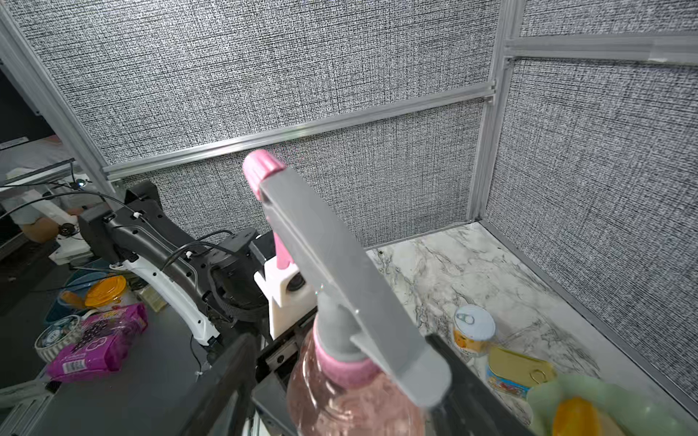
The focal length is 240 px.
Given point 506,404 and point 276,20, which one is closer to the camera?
point 506,404

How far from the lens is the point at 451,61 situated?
626 mm

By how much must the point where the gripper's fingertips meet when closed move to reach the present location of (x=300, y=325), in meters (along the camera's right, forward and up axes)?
(-0.035, 0.112, -0.039)

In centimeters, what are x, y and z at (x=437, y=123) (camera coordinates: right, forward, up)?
(27.8, 69.6, 23.5)

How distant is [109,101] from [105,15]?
0.509 feet

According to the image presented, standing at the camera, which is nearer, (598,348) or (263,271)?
(263,271)

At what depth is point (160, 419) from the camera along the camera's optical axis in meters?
0.494

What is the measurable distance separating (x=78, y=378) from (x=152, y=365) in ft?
0.561

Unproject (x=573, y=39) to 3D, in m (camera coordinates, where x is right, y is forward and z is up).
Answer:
(0.443, 0.462, 0.305)

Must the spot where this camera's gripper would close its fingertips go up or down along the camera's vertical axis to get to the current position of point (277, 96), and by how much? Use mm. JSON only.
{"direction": "up", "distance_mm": 313}

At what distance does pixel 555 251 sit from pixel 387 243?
0.429 meters

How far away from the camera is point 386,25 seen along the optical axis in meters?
0.565

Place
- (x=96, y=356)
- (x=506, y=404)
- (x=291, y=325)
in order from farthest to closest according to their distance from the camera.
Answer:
1. (x=96, y=356)
2. (x=506, y=404)
3. (x=291, y=325)

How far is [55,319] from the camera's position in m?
0.658

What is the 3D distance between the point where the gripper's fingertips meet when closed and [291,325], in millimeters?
125

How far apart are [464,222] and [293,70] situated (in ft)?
2.394

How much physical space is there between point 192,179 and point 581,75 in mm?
903

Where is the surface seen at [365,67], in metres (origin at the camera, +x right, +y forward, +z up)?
(0.063, 0.599, 0.331)

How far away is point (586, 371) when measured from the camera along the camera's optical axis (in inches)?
17.76

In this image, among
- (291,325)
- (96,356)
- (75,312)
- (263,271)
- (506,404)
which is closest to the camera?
(263,271)

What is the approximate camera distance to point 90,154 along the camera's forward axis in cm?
57.3

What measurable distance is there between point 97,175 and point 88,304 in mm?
336

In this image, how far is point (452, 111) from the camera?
0.687 meters

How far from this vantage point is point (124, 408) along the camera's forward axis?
0.521 m

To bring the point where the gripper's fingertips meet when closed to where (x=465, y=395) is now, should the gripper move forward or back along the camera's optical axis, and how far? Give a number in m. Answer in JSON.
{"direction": "back", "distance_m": 0.030}

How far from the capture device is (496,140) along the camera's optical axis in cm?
70.5

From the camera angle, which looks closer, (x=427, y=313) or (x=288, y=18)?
(x=288, y=18)
